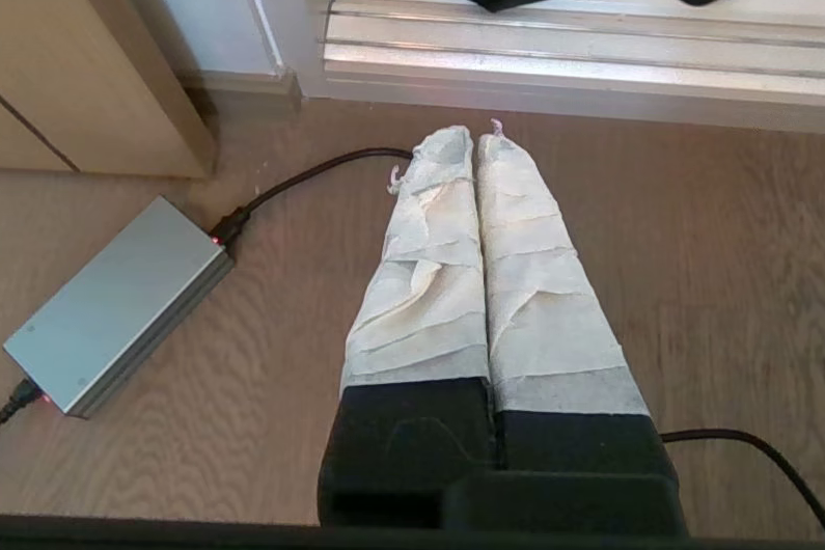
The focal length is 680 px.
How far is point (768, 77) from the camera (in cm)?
75.7
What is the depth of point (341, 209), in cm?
78.2
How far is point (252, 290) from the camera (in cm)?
74.4
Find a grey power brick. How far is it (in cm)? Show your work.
Pixel: (115, 307)
Edge pixels: (36, 389), (199, 227)
Span in pixels = √((199 − 36)² + (389 − 227)²) = 230 px
Real span ≈ 21.9 cm
Distance = focal length × real span / span in pixels = 680 × 21.9 / 230 = 64.7 cm
